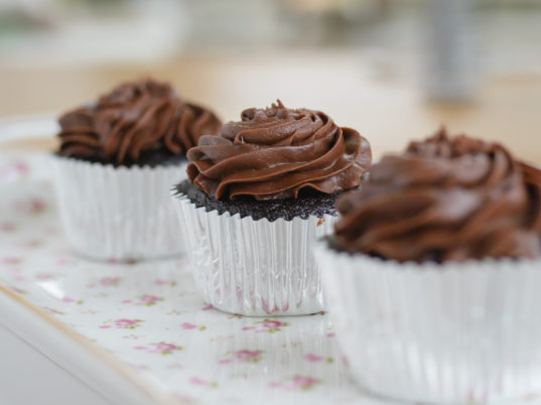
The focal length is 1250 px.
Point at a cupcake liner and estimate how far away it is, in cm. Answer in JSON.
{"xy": [452, 323], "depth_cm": 32.0}
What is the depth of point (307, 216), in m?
0.40
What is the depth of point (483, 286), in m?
0.31
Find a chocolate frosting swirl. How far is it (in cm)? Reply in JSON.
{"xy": [456, 206], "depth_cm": 31.6}
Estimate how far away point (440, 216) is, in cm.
31.4
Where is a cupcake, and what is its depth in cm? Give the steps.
Location: (453, 273)
Edge pixels: (417, 400), (492, 144)
Size in pixels = sqrt((492 - 417)^2 + (400 - 144)^2) = 267 px
True size: about 6.9 cm
Depth = focal length * true size / size in pixels = 1250 * 6.9 / 267 = 32.3 cm
